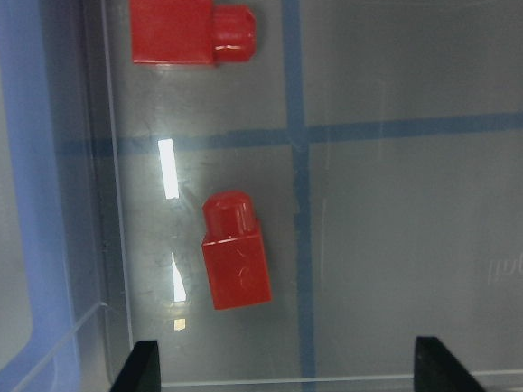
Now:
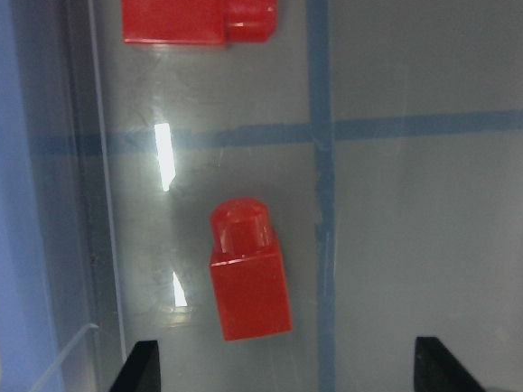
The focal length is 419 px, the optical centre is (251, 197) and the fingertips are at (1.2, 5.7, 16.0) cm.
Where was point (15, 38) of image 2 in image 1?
[46, 61]
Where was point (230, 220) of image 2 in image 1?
[219, 207]
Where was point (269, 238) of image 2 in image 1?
[252, 222]
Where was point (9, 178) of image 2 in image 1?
[40, 172]
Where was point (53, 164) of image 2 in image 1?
[73, 163]
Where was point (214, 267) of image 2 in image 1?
[205, 246]
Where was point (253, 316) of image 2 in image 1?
[238, 287]
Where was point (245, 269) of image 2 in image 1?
[231, 248]
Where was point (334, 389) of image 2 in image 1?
[315, 361]
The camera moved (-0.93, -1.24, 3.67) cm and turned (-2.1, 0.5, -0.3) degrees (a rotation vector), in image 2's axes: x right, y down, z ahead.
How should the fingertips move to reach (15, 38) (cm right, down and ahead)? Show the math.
In image 1: (46, 61)
Lens distortion: small
Without the rotation = (46, 61) rotated by (2.1, -0.5, 0.3) degrees = (40, 42)
Parallax in x = 40 - 15 = 25 px
Pixels from centre = 40 - 251 = -211 px
Depth = (focal length * move right - pixels from centre * move ahead) / parallax = (419 * (-0.93) - (-211) * 3.67) / 25 = (-389.67 - (-774.37)) / 25 = 384.7 / 25 = 15.4 cm
Right of the camera = (x - centre x) * depth / focal length = (15 - 251) * 15.4 / 419 = -8.7 cm
Down from the camera = (y - centre y) * depth / focal length = (38 - 197) * 15.4 / 419 = -5.8 cm
From the fingertips = (right, down, depth) - fingertips = (-8.7, -5.8, 15.4) - (1.2, 5.7, 16.0) = (-9.9, -11.5, -0.6) cm
Would the fingertips close on that exact spot? no
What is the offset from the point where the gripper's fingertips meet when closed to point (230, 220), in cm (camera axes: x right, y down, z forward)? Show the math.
In image 1: (219, 207)
Lens distortion: small
Without the rotation = (219, 207) rotated by (2.1, -0.5, 0.3) degrees = (215, 191)
Parallax in y = 191 - 220 = -29 px
Pixels from centre = 191 - 197 = -6 px
Depth = (focal length * move down - pixels from centre * move ahead) / parallax = (419 * (-1.24) - (-6) * 3.67) / (-29) = (-519.56 - (-22.02)) / (-29) = -497.54 / (-29) = 17.2 cm
Right of the camera = (x - centre x) * depth / focal length = (230 - 251) * 17.2 / 419 = -0.9 cm
Down from the camera = (y - centre y) * depth / focal length = (220 - 197) * 17.2 / 419 = 0.9 cm
From the fingertips = (right, down, depth) - fingertips = (-0.9, 0.9, 17.2) - (1.2, 5.7, 16.0) = (-2.1, -4.8, 1.2) cm
Would the fingertips close on that exact spot? no
